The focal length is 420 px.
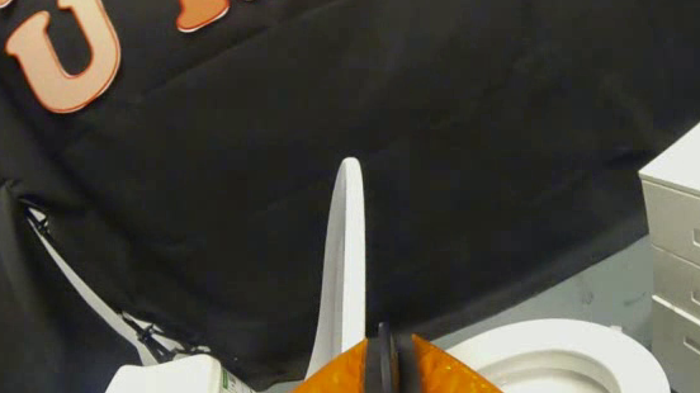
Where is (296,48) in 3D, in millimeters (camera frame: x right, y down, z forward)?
(-134, -404, 934)

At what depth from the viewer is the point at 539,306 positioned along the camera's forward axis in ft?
4.461

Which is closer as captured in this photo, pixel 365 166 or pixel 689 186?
pixel 689 186

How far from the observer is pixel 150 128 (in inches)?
38.80

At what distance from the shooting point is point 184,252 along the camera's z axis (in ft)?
3.983

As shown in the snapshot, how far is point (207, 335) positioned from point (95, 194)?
0.732 metres

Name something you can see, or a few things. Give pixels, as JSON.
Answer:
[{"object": "white toilet lid", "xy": [346, 263]}]

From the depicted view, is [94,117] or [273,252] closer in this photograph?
[94,117]

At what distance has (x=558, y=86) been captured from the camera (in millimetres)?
1026

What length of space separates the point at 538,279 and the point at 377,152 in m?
0.812

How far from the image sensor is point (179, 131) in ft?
3.278

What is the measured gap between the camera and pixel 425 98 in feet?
3.331

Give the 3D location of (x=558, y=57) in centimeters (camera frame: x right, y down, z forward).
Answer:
(57.6, -44.0, 99.0)

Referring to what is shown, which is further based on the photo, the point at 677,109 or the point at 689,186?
the point at 677,109

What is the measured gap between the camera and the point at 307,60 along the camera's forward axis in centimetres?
95.0

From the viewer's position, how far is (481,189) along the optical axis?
1154 mm

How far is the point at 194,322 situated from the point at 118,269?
363mm

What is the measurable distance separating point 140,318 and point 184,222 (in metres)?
0.547
